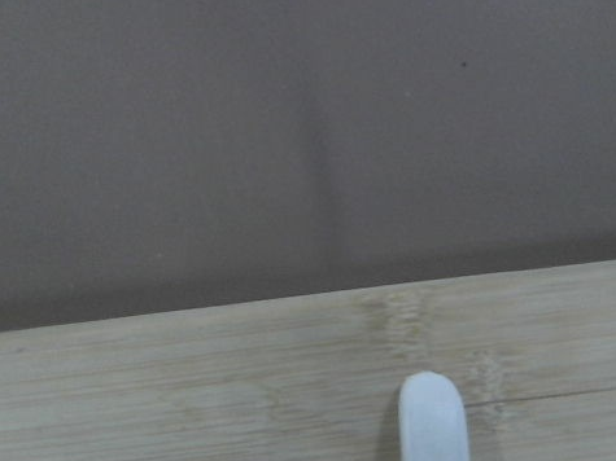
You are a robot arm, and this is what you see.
closest to cam between point [438, 442] and point [481, 31]? Answer: point [438, 442]
How far back from the lens is point [569, 132] in centimetres? Digits only. Answer: 18.5
How far away from the viewer does point [110, 8] sit in centimetres? Digits only. Answer: 18.8
Checking: how far is point [537, 216] from my camera right now in centimetres? Digits only. Answer: 18.5
Find the distance between point [359, 321] and the camera. Answer in centimetres. Digits only. Answer: 16.9
